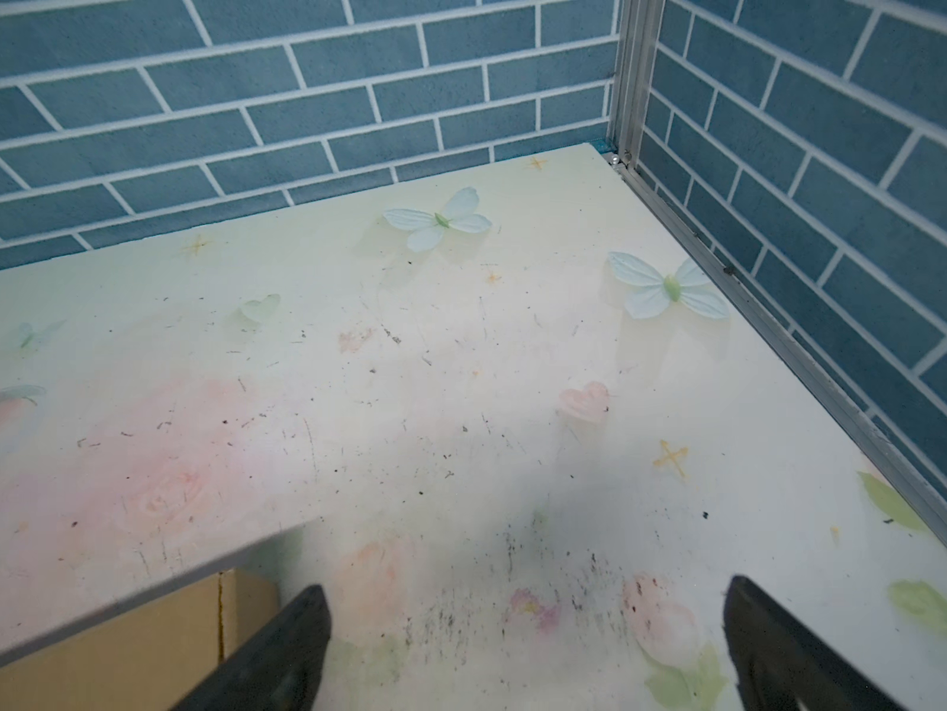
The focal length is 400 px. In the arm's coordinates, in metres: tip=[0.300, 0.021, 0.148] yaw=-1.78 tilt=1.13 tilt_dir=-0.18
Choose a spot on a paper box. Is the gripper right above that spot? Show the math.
Paper box: pixel (128, 646)
Going straight down, the gripper lands at: (535, 659)
Offset right in the image: about -0.189 m
Offset up in the image: about 0.005 m
Image right, in the arm's axes = (cos(yaw), sin(yaw)) = (cos(-1.78), sin(-1.78)) = (-0.208, -0.978)
Image up, in the arm's axes = (-sin(yaw), cos(yaw)) = (0.978, -0.208)
Move = offset right * image right + offset up * image up = -0.189 * (-0.208, -0.978) + 0.005 * (0.978, -0.208) = (0.044, 0.184) m
New position = tip + move = (0.300, 0.021) + (0.044, 0.184) = (0.344, 0.205) m
Length of the move = sqrt(0.044^2 + 0.184^2) = 0.189 m
Lined up (within 0.02 m)? 0.189 >= 0.02, so no
